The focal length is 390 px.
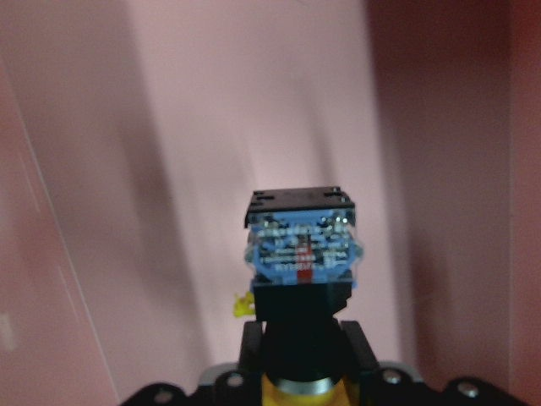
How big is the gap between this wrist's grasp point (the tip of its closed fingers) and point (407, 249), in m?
0.07

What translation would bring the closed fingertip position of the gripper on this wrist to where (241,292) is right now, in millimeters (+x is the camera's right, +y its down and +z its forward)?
(-27, -15, 33)

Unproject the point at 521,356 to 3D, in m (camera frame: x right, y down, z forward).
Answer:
(0.130, 0.079, 0.203)

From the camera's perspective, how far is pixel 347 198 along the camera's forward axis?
12.9cm

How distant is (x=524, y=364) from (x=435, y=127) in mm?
134

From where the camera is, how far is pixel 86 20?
15.8cm

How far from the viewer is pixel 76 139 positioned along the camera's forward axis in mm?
170

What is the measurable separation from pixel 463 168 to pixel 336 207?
0.299 ft

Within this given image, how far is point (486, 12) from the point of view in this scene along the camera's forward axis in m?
0.16

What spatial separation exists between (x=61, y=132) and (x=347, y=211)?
0.422ft

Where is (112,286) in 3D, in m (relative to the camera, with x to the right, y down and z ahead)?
(-0.077, 0.040, 0.190)

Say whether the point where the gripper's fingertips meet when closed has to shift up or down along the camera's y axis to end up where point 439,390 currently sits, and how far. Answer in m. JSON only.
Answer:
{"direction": "down", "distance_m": 0.043}

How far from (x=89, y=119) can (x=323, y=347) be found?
0.13 metres

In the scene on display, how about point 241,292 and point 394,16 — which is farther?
point 241,292

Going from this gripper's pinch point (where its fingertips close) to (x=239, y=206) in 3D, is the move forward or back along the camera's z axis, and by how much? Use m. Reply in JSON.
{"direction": "forward", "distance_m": 0.021}

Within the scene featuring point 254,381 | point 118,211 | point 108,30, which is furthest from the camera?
point 118,211

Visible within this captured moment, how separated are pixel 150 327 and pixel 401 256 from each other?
0.425 feet

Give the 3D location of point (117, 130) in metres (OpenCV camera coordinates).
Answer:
(-0.067, -0.032, 0.170)

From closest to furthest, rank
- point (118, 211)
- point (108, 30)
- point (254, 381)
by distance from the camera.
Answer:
point (254, 381) < point (108, 30) < point (118, 211)

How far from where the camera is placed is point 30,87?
0.16 metres

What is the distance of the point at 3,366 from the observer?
0.459 ft

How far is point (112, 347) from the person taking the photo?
0.654ft

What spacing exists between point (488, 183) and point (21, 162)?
207 millimetres

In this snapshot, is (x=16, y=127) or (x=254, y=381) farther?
(x=16, y=127)

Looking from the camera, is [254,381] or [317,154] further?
[317,154]

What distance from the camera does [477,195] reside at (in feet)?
0.60

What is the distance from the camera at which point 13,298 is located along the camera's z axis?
0.15m
